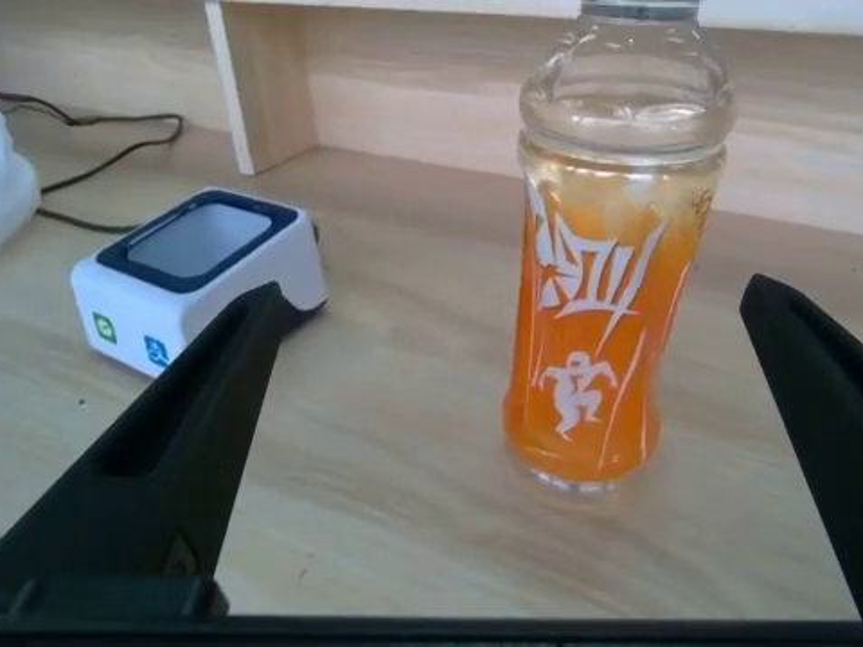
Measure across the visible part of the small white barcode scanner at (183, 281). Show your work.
Real size ≈ 13.1 cm
Endpoints: (81, 318), (316, 235)
Size in pixels = √((316 - 81)² + (318 - 235)²) = 249 px
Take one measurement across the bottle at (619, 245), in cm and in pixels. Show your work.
Real size ≈ 5.6 cm
Endpoints: (523, 240), (695, 249)
Size in pixels = √((695 - 523)² + (249 - 240)²) = 172 px
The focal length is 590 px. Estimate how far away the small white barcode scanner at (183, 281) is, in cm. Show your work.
Depth = focal length · real size / size in pixels = 590 · 13.1 / 249 = 31.0 cm
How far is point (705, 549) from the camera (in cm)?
23.3
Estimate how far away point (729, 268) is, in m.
0.413
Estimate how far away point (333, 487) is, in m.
0.257
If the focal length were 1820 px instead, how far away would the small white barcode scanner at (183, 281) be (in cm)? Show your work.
Depth = focal length · real size / size in pixels = 1820 · 13.1 / 249 = 95.8 cm
